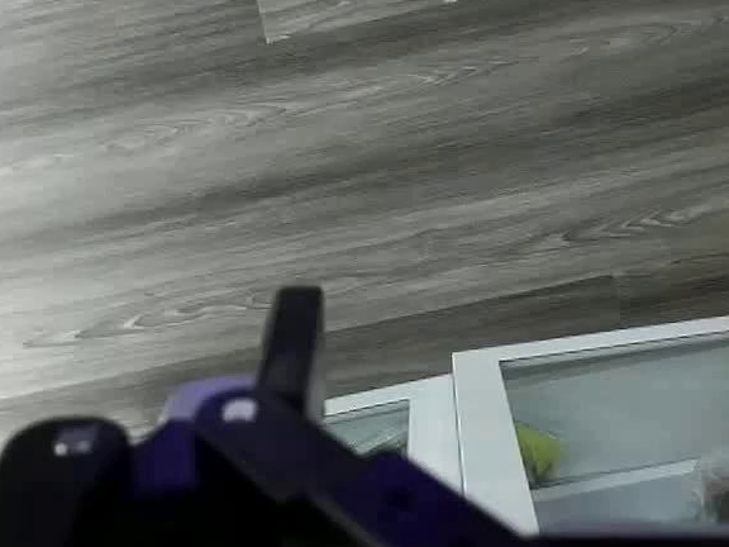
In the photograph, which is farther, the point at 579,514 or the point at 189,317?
the point at 189,317

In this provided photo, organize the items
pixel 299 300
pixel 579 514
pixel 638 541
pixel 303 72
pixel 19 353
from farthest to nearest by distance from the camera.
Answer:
1. pixel 19 353
2. pixel 303 72
3. pixel 579 514
4. pixel 299 300
5. pixel 638 541

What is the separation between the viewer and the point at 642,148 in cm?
143.4

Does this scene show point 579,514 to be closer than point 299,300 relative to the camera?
No

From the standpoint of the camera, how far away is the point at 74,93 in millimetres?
1454

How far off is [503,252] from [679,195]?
29.2 centimetres

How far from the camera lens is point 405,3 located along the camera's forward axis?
139.6cm

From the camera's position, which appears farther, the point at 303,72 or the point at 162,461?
the point at 303,72

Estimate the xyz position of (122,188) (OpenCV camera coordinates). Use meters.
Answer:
(-0.383, -0.137, 1.485)

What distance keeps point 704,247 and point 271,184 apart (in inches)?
27.55

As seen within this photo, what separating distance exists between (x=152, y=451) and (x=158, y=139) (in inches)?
55.06

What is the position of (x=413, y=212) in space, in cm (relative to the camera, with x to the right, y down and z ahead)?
(7.8, -9.9, 147.4)

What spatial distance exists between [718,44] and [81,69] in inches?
38.66

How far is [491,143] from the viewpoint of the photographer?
1443mm

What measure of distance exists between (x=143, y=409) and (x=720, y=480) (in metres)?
0.930

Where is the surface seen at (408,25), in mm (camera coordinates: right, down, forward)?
(67, -380, 1405)

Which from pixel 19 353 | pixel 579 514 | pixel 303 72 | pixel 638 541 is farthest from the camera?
pixel 19 353

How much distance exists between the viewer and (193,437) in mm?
114

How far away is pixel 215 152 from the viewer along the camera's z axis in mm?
1465

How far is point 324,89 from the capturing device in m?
1.434

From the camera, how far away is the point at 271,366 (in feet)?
0.429

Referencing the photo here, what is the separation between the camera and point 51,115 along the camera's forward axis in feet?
4.805

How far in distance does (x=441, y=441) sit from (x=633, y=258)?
51.9 cm
